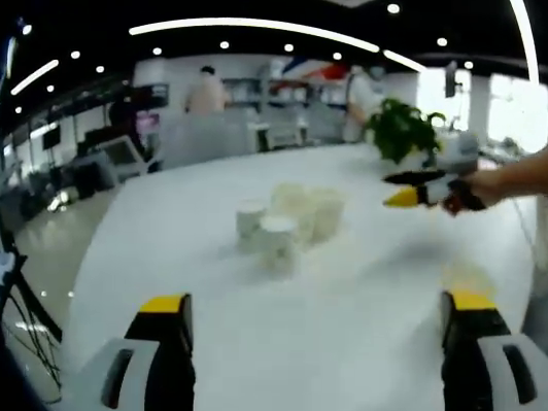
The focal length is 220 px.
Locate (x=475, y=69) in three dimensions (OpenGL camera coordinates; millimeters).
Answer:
(4679, 3385, -2790)

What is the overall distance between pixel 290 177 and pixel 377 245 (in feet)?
1.458

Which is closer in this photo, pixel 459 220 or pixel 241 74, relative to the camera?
pixel 459 220

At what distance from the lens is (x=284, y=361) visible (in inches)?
7.77

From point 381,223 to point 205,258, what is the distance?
37.5 centimetres

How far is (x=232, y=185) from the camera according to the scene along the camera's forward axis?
716 millimetres

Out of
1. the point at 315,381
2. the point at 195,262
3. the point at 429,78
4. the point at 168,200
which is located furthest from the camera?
the point at 429,78

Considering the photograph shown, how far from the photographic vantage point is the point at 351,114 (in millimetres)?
1528

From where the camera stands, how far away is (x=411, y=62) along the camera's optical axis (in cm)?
398.6

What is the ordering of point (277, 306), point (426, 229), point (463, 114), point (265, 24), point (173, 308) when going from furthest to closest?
point (463, 114)
point (265, 24)
point (426, 229)
point (277, 306)
point (173, 308)

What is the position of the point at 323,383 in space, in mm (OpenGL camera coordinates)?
(41, -182, -165)

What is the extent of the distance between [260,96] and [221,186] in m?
4.919

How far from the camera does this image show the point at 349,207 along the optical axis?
52.7 cm

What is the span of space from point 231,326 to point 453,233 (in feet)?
1.580

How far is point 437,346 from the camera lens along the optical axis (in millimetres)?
166

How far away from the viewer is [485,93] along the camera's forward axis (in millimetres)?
2787

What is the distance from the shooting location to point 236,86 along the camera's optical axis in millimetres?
4609

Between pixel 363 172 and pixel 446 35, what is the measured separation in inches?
193.38

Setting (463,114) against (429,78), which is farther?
(429,78)

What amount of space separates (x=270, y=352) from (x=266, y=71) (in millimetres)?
5673

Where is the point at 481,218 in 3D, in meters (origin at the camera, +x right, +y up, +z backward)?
(0.566, -0.042, -0.403)

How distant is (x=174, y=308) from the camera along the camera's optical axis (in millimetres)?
89

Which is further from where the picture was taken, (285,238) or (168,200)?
(168,200)
